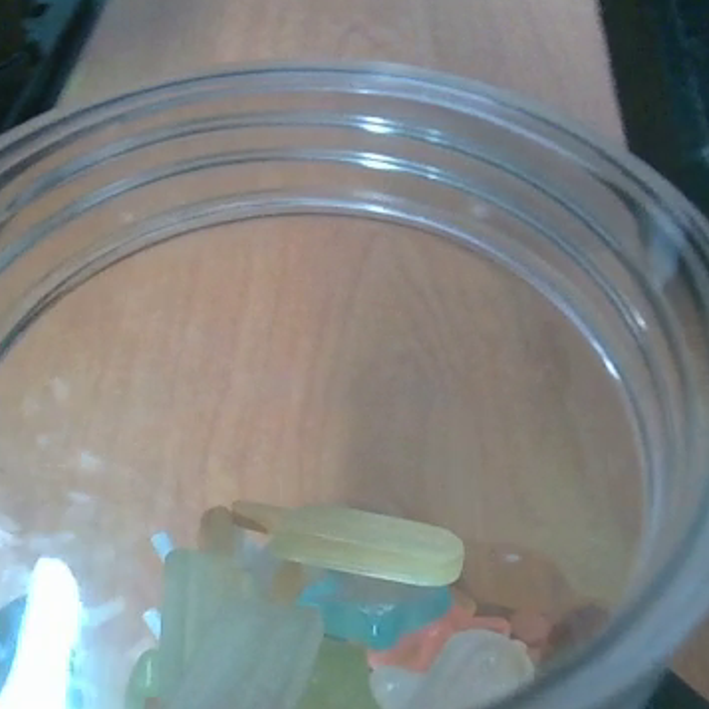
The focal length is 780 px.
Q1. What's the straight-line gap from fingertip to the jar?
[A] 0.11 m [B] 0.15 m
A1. B

